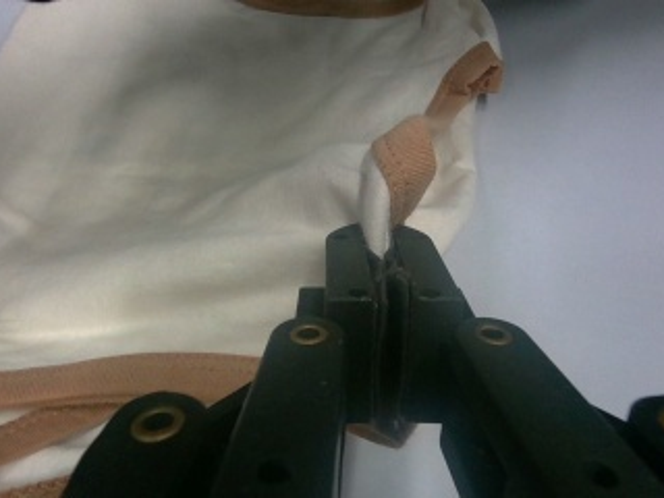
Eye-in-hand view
(1) How far does the camera sit from the tan binding strip at pixel 407,156, in cm?
Solution: 12.4 centimeters
(2) From the camera, how far is point 306,69, in cm?
Solution: 19.8 centimeters
(3) Which is more close to camera, point 397,405 or point 600,384?
Solution: point 397,405
(4) Depth check: is point 443,287 in front of point 411,449 from the camera's point of view? Answer yes or no.
Solution: yes
(5) Depth estimate for point 353,63, please. I need it in cm.
Solution: 19.6 centimeters
